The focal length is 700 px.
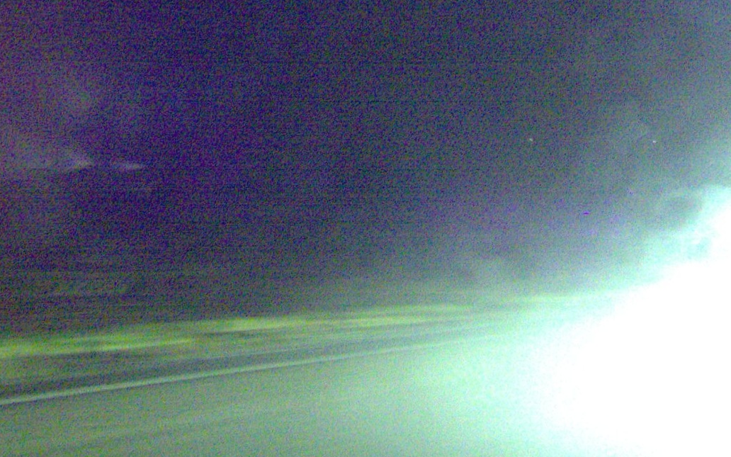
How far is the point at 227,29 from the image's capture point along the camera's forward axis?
1401 centimetres

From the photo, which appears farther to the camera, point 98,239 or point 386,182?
point 386,182

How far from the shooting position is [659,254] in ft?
48.9

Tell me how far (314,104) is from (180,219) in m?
3.58

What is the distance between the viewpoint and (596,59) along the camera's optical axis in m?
17.5

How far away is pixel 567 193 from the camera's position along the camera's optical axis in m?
16.4

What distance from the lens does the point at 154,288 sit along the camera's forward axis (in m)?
9.34

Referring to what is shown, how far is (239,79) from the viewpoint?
12.6 metres

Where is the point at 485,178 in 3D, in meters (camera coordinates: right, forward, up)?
(2.72, 15.66, 1.09)

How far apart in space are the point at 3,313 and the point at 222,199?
4151 millimetres

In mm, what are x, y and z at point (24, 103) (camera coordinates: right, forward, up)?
(-5101, 10451, 1797)

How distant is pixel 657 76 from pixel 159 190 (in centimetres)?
1423

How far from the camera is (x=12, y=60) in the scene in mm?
11008

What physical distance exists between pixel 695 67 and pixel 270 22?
12.6 m

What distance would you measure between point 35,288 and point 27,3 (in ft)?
14.5

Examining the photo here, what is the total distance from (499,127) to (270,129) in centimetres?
494

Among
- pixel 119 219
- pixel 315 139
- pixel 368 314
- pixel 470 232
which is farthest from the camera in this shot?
pixel 470 232

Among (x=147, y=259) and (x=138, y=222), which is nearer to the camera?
(x=147, y=259)

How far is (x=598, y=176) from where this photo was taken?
18.0 m

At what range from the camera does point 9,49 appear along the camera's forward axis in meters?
9.55

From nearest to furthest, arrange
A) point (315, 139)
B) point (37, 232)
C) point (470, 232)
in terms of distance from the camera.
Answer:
point (37, 232)
point (315, 139)
point (470, 232)

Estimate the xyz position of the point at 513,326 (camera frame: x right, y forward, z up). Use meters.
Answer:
(1.67, 7.91, -1.06)
